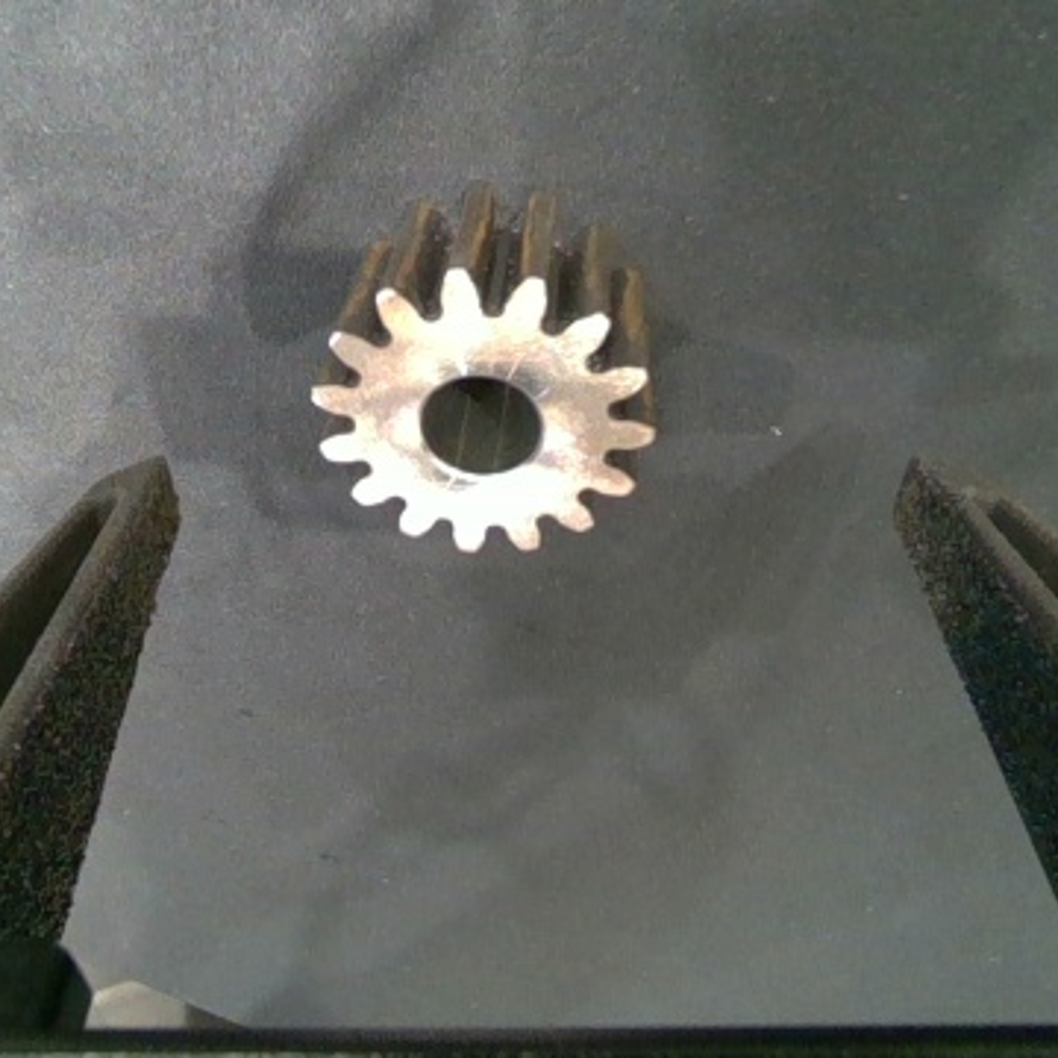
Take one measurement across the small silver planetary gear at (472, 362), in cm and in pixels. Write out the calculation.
Real size ≈ 4.1 cm
Edge pixels: (343, 310), (653, 437)
Apparent size = √((653 - 343)² + (437 - 310)²) = 335 px
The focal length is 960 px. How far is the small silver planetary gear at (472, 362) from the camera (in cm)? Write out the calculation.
Depth = focal length × real size / apparent size = 960 × 4.1 / 335 = 11.7 cm
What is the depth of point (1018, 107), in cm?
11.3
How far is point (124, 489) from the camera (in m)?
0.120
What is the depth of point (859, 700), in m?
0.183
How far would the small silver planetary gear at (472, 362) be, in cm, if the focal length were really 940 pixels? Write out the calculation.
Depth = focal length × real size / apparent size = 940 × 4.1 / 335 = 11.5 cm
